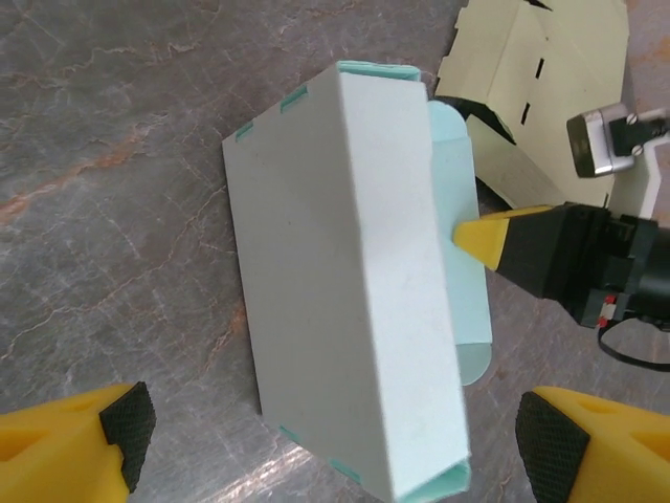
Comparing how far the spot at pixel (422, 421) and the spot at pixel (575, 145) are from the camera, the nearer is the spot at pixel (422, 421).
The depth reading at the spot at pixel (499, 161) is 0.321 m.
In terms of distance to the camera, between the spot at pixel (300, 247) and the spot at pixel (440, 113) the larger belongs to the spot at pixel (440, 113).
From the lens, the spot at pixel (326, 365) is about 0.163 m away.
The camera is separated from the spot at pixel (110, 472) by 0.079 m.
